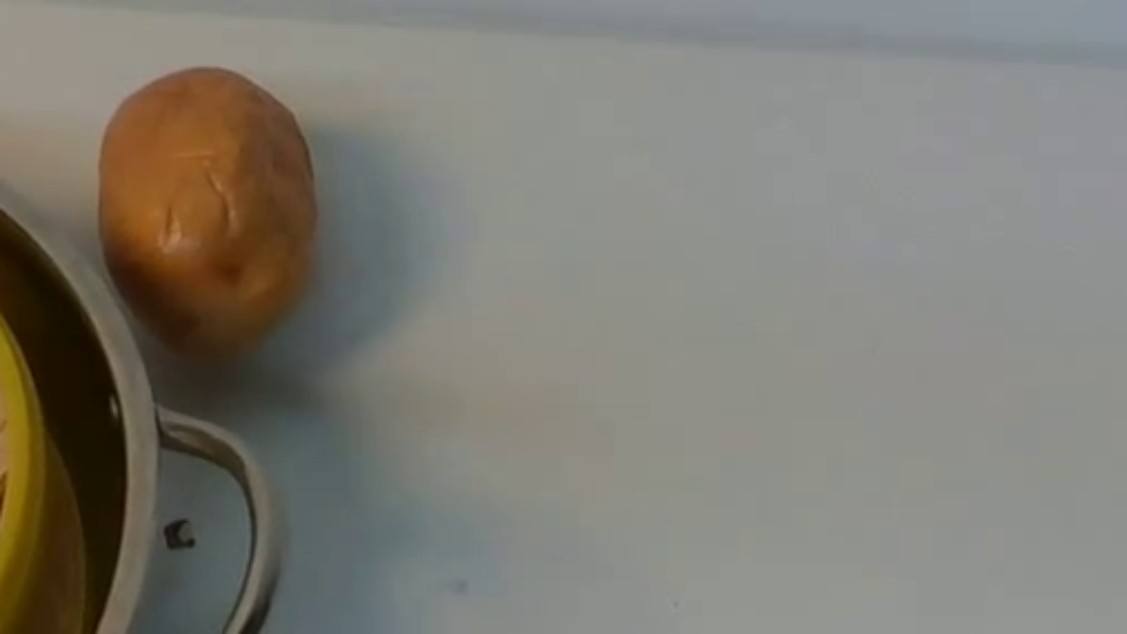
### how wide the potato at [201, 154] is? A rough figure will do.
6 centimeters

### Length of the potato at [201, 154]? A rough figure will do.
8 centimeters

### Depth to the potato at [201, 154], please. A rough figure will do.
55 centimeters

